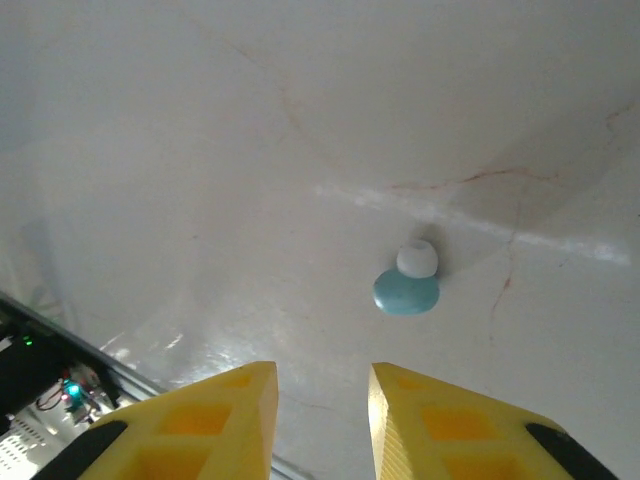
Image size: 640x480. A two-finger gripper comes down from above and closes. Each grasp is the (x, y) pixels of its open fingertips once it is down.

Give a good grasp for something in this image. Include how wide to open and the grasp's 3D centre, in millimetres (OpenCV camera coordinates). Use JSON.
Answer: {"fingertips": [[360, 245], [472, 310]], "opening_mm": 41, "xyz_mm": [31, 12, 128]}

